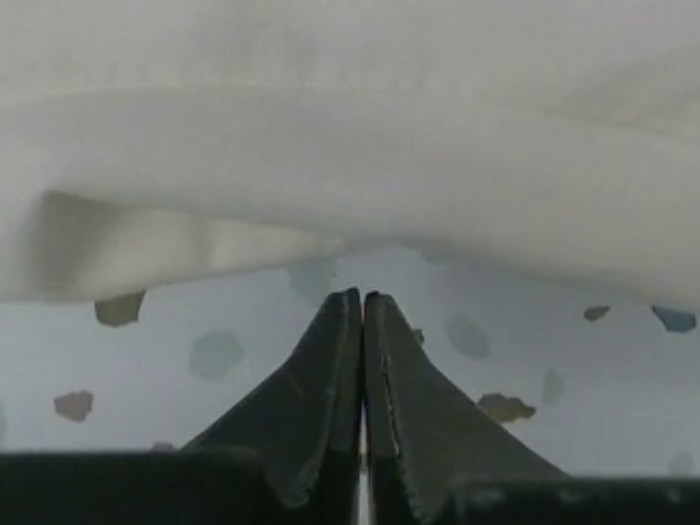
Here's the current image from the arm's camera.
> Tell me how far it is between point 446,407 and point 1,295. Report lengths in m. A rough figure will do.
0.11 m
> Point 446,407 is how far from the camera in m? A rough figure will do.
0.09 m
> distance from camera to point 294,39 in m? A rough figure will do.
0.16 m
> Which is closer to where the photo was taken from, point 339,349 or point 222,93?
point 339,349
> Is point 162,379 farther from the camera than point 423,11?
yes
> From point 222,93, how far is point 294,39 in m? A rough figure will do.
0.02 m
> Point 162,379 to point 339,349, how far in m? A rough figure will do.
0.09 m
